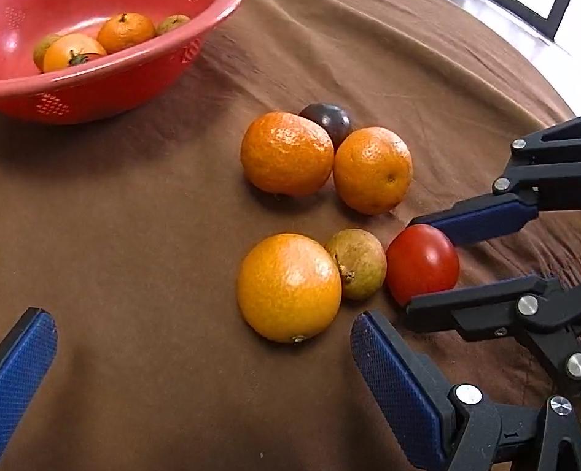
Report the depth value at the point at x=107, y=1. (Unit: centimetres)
Approx. 22.5 cm.
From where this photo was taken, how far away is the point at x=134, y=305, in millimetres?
Approx. 136 mm.
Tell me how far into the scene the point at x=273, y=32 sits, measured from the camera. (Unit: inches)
Approx. 9.6 in.
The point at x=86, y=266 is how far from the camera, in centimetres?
Approx. 14.0 cm.
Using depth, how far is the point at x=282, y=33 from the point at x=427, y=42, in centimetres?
Approx. 12.7 cm.
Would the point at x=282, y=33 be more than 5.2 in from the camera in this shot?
Yes.
